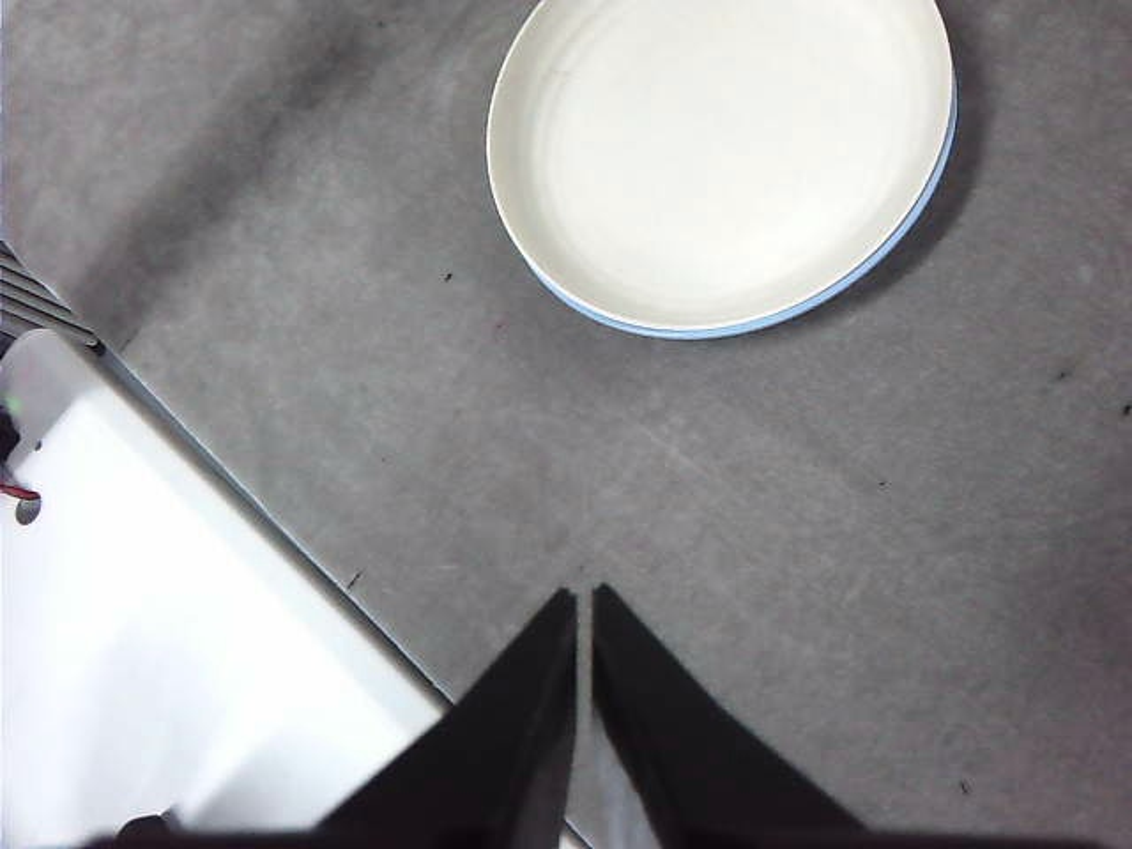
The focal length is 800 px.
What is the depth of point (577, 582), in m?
0.343
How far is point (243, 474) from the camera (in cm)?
41.7
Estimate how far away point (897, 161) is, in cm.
33.3
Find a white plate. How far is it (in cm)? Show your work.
Pixel: (718, 152)
Edges: (489, 169), (943, 169)
Size in the image = 943 - 489 = 454 px
Actual size: about 20.3 cm
Distance from the camera = focal length * actual size / size in the image = 800 * 20.3 / 454 = 35.8 cm
